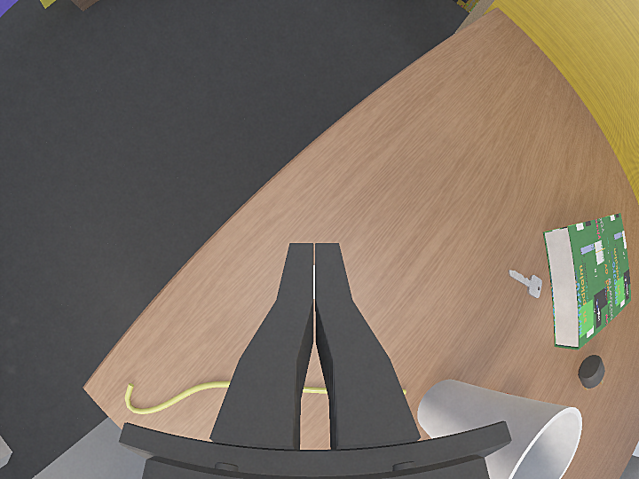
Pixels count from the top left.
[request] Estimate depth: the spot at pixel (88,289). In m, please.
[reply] Approximately 0.953 m.
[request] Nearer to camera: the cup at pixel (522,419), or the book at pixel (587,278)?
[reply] The cup.
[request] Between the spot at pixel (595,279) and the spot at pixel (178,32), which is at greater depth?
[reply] The spot at pixel (178,32).
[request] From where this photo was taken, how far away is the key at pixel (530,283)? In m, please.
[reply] Approximately 0.215 m.
